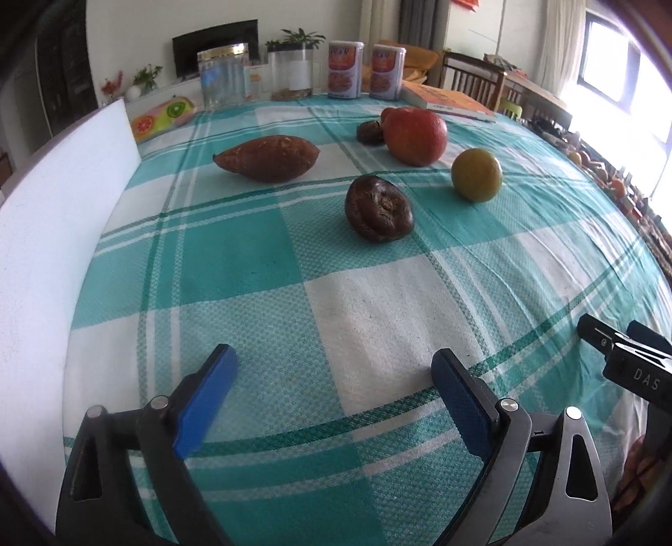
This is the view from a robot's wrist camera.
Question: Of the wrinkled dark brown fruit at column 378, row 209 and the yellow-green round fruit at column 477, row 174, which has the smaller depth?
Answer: The wrinkled dark brown fruit

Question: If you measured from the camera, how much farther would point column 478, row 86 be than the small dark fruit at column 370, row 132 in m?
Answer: 1.161 metres

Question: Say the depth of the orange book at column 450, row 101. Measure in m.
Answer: 0.402 metres

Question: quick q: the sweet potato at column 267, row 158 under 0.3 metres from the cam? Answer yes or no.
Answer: Yes

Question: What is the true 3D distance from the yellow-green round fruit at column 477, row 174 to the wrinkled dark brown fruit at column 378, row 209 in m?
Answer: 0.107 metres

